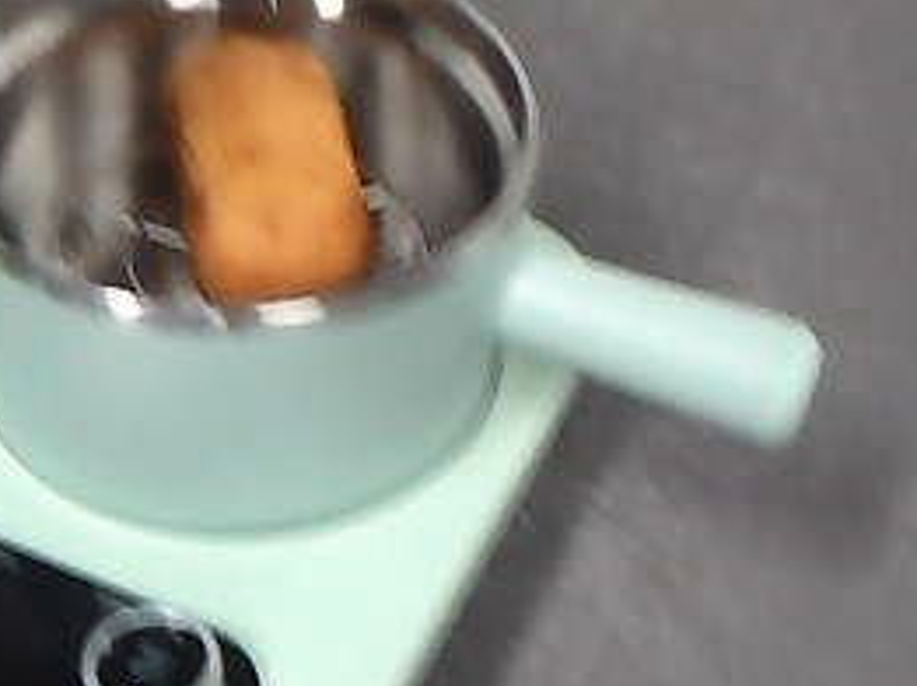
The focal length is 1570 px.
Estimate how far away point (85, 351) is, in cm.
37.1
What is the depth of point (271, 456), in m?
0.39
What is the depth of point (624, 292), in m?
0.40
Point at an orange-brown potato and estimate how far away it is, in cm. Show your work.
Location: (278, 222)
Edge pixels: (183, 174), (350, 152)
Apparent size = sqrt((350 - 183)^2 + (174 - 152)^2) = 168 px
Physical size: about 4.3 cm
Depth = focal length * physical size / apparent size = 1570 * 4.3 / 168 = 40.2 cm
